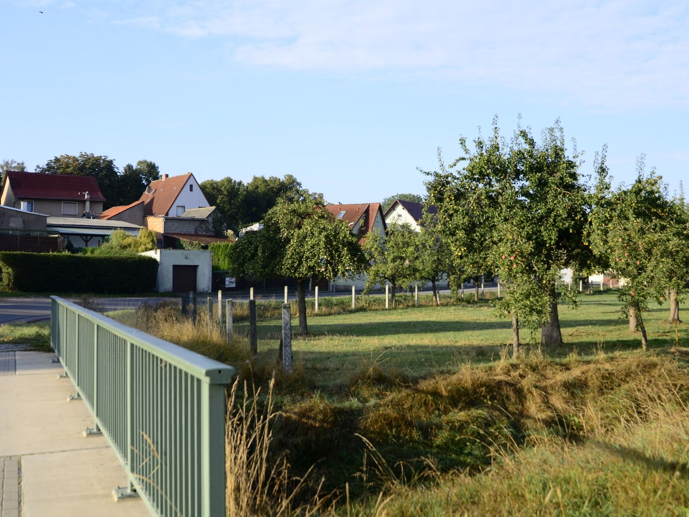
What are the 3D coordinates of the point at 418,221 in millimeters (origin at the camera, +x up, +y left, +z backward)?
(1994, -4004, -35835)

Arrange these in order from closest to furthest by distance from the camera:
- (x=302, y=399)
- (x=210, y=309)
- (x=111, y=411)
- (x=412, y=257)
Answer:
(x=111, y=411)
(x=302, y=399)
(x=210, y=309)
(x=412, y=257)

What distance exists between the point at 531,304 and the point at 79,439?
891cm

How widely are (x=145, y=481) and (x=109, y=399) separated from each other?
1489 millimetres

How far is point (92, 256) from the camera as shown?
3822 cm

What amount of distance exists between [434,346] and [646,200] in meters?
6.08

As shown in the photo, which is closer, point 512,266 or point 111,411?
point 111,411

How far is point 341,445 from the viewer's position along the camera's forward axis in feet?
27.7

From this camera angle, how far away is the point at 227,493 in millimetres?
4250

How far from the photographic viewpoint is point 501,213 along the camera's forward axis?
14.0 meters

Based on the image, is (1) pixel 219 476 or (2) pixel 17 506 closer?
(1) pixel 219 476

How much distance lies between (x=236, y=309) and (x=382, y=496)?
1830 centimetres

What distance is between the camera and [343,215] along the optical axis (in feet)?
214

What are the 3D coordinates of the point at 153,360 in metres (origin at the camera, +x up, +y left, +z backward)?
(-0.57, 1.07, -3.73)

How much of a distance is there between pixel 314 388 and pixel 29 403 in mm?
3829

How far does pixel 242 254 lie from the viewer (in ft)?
65.1

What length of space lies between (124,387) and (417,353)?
33.3 feet

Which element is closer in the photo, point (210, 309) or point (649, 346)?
point (649, 346)

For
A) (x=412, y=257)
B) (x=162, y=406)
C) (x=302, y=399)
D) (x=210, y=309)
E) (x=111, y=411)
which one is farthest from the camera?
(x=412, y=257)

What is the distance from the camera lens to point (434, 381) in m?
10.2

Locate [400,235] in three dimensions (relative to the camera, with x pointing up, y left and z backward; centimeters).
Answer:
(135, -330, -3875)

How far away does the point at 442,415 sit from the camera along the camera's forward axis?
9.56 meters

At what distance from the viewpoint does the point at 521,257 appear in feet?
42.9
